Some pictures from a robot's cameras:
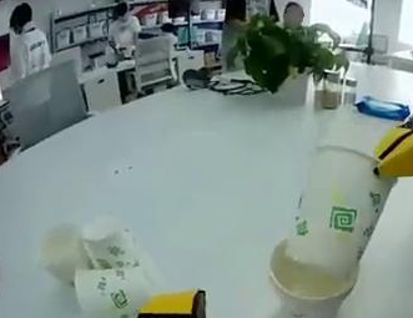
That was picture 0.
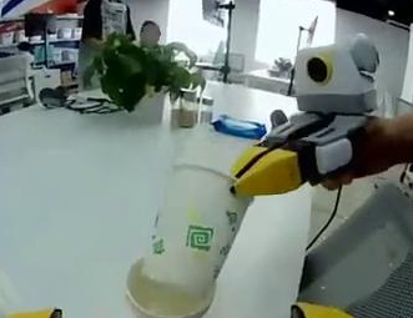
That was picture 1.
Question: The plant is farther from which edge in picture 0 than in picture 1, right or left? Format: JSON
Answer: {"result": "left"}

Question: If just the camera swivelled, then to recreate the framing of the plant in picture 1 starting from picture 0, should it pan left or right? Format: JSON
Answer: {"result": "right"}

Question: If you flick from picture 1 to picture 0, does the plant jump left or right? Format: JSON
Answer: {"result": "right"}

